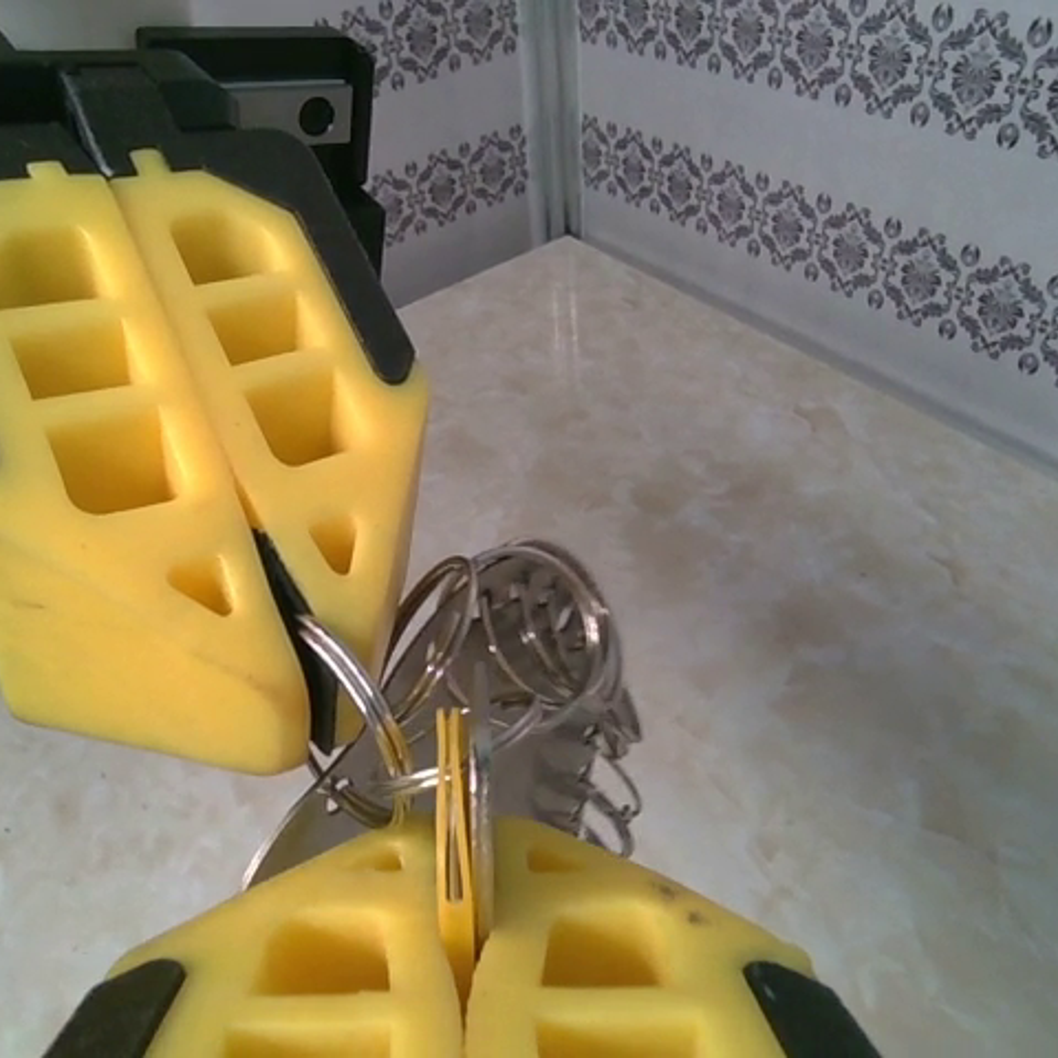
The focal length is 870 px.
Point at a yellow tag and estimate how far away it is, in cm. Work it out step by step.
Pixel: (450, 805)
Opposite edges: (448, 708), (460, 994)
Size in pixels = sqrt((460 - 448)**2 + (994 - 708)**2) = 286 px
Physical size ~ 2.4 cm
Distance from the camera = focal length * physical size / size in pixels = 870 * 2.4 / 286 = 7.3 cm
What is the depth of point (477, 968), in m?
0.063
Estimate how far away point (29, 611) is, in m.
0.080
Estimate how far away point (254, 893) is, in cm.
7.5
